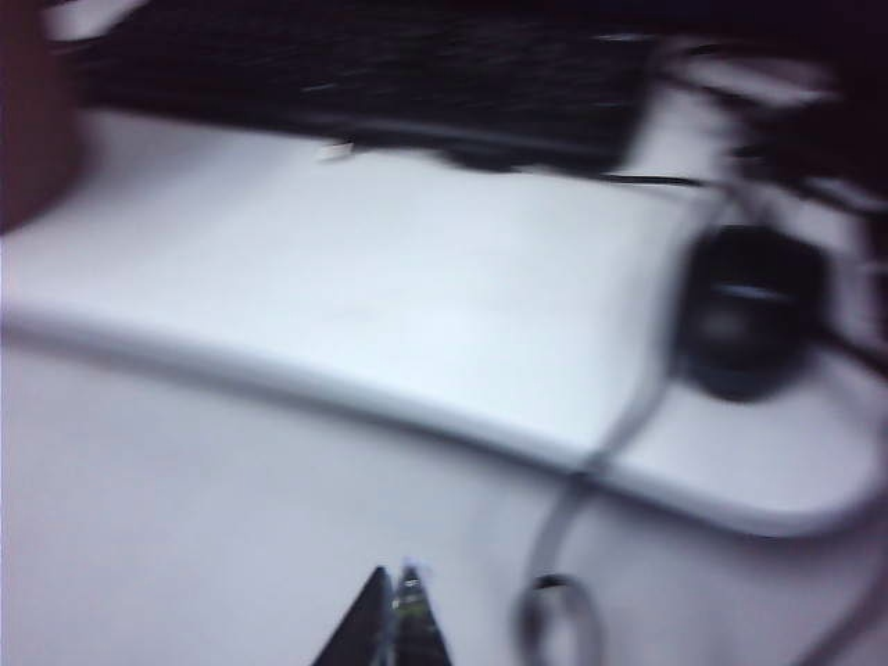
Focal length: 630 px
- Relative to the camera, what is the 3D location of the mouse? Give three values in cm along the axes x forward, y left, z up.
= (24.8, -11.7, 0.9)
